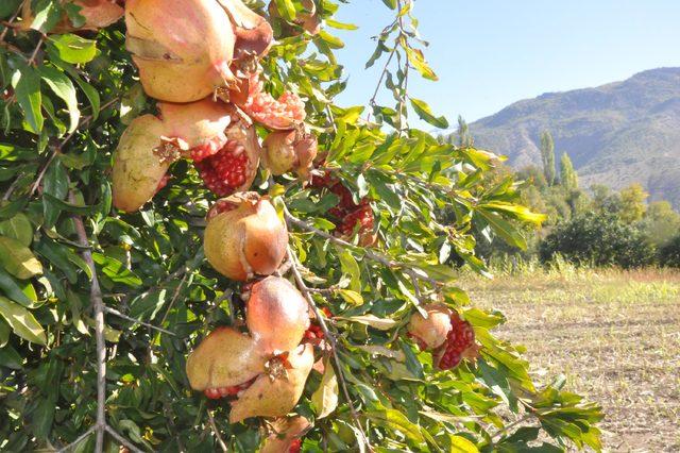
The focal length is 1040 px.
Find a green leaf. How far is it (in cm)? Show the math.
Position in the image: (63, 91)
Edges: (48, 66), (77, 127)
Size in pixels = sqrt((77 - 48)^2 + (127 - 66)^2) = 68 px
Real size: about 5.7 cm
Distance from the camera = focal length * real size / size in pixels = 1040 * 5.7 / 68 = 87.2 cm
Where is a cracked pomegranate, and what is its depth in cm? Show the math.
Position in the image: (249, 374)
Edges: (187, 359), (304, 387)
Size in pixels = sqrt((304 - 187)^2 + (387 - 359)^2) = 120 px
Real size: about 9.9 cm
Distance from the camera = focal length * real size / size in pixels = 1040 * 9.9 / 120 = 85.8 cm
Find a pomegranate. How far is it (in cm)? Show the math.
Position in the image: (164, 147)
Edges: (114, 187), (222, 104)
Size in pixels = sqrt((222 - 114)^2 + (187 - 104)^2) = 136 px
Real size: about 11.7 cm
Distance from the camera = focal length * real size / size in pixels = 1040 * 11.7 / 136 = 89.5 cm
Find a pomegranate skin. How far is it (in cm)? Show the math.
Position in the image: (138, 164)
Edges: (128, 212), (150, 115)
Size in pixels = sqrt((150 - 128)^2 + (212 - 115)^2) = 99 px
Real size: about 8.6 cm
Distance from the camera = focal length * real size / size in pixels = 1040 * 8.6 / 99 = 90.3 cm
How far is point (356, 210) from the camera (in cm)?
120.3
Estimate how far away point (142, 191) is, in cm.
90.9
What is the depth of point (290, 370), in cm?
86.2
